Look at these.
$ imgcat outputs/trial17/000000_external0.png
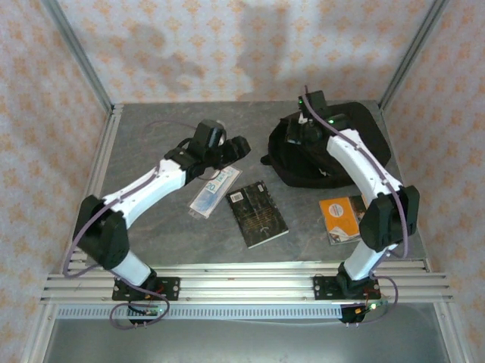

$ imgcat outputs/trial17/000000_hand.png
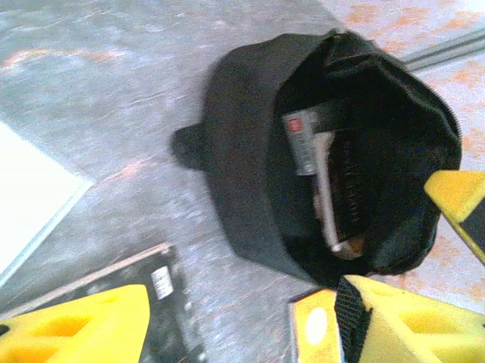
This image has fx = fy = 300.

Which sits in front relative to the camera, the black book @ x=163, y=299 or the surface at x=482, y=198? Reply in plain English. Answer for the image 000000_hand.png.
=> Going with the surface at x=482, y=198.
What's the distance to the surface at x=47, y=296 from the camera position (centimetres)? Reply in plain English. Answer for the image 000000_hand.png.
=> Somewhere near 21.3 cm.
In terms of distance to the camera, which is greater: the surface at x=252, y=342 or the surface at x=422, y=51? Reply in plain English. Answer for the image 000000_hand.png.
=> Farther: the surface at x=422, y=51
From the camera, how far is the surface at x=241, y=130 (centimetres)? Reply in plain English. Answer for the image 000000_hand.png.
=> Roughly 26.7 cm.
